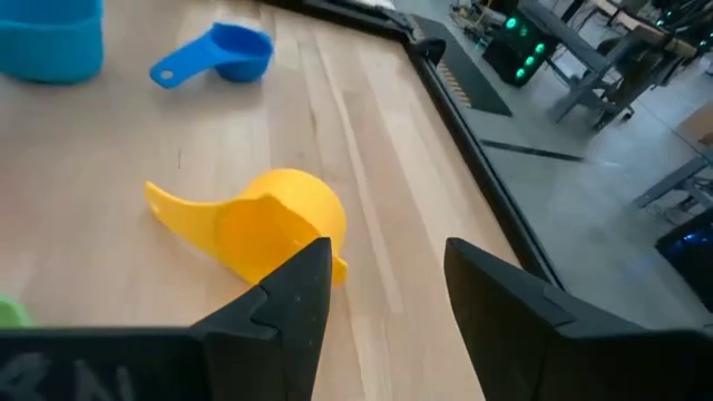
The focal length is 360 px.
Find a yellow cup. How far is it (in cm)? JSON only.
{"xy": [253, 228], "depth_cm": 22.0}
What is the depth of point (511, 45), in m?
3.397
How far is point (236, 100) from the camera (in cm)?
37.1
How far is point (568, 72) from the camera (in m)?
3.670
